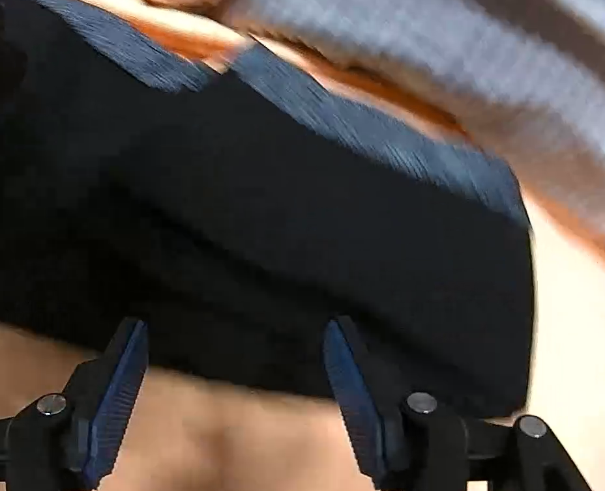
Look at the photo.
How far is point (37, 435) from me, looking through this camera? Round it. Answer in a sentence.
From the viewpoint of this photo, point (37, 435) is 6 centimeters away.
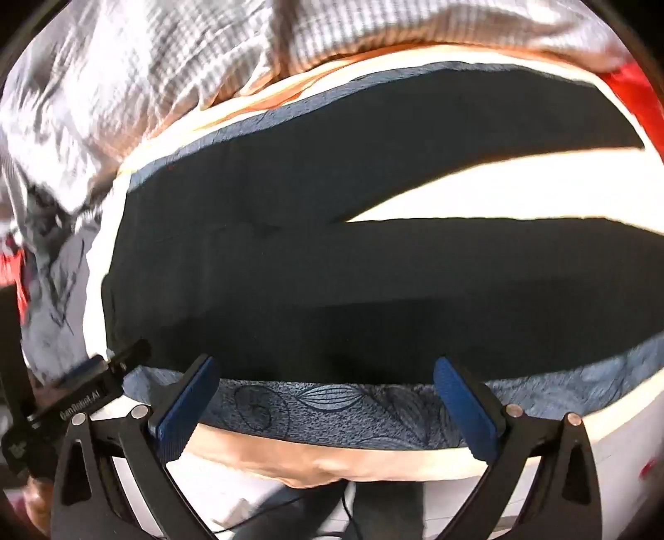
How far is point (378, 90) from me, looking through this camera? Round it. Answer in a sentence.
From the viewpoint of this photo, point (378, 90) is 17 centimeters away.
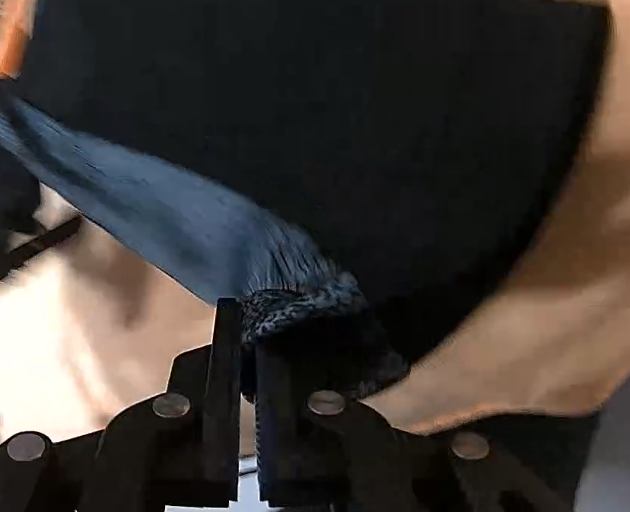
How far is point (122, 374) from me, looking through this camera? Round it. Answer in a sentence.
From the viewpoint of this photo, point (122, 374) is 30 centimeters away.
